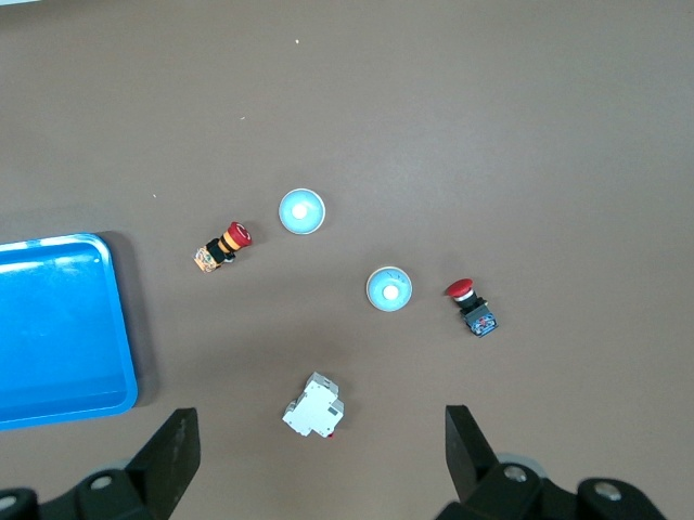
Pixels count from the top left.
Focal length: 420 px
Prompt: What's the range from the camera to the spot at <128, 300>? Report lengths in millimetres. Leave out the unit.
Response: 608

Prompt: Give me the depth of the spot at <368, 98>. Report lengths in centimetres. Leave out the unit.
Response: 57.4

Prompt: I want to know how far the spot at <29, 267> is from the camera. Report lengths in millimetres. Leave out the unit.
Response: 602

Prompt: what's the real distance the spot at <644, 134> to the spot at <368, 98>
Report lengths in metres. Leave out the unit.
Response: 0.384

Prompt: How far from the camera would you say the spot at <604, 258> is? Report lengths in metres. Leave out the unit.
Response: 0.591

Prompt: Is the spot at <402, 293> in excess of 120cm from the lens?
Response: no

